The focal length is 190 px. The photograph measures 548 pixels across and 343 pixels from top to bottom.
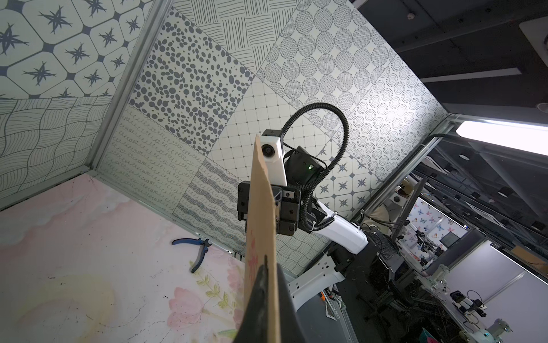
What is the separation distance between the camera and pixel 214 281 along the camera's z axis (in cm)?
66.3

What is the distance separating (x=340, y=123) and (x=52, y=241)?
89.7cm

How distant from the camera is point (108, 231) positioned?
22.47 inches

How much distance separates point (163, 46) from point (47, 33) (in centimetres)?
30.2

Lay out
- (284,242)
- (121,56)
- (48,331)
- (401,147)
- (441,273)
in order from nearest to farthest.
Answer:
(48,331)
(121,56)
(401,147)
(284,242)
(441,273)

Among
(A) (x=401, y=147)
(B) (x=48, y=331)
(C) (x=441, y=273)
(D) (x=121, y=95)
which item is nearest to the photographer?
(B) (x=48, y=331)

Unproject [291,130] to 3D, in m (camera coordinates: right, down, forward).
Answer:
(0.081, -0.127, 0.724)

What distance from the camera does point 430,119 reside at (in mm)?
741

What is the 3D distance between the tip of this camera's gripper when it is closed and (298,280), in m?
0.562

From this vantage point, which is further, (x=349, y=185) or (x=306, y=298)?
(x=349, y=185)

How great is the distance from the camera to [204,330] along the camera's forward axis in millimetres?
530

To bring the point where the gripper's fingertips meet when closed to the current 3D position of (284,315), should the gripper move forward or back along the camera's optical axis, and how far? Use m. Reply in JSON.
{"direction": "back", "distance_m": 0.031}

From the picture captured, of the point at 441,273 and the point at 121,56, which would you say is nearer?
the point at 121,56

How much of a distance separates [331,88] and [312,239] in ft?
2.025

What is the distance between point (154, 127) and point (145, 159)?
133 millimetres

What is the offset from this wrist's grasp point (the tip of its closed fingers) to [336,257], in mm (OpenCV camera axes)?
(190, 191, 451)

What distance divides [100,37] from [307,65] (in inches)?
22.84

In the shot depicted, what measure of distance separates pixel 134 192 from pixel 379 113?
1.015 meters

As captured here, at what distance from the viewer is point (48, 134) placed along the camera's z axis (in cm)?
50.3

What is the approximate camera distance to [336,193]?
0.829 metres

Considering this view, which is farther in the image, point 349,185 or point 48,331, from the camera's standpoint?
point 349,185

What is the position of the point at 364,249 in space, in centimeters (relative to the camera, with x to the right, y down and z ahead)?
(24.9, 20.3, 50.7)

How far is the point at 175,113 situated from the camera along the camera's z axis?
0.700 metres

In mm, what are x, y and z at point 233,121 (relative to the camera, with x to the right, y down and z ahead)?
(-135, -158, 710)

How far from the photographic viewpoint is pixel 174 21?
61.3 cm

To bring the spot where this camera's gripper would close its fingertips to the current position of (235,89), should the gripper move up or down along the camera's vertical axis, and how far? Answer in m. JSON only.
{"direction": "up", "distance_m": 0.305}

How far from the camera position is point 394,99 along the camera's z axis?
27.73 inches
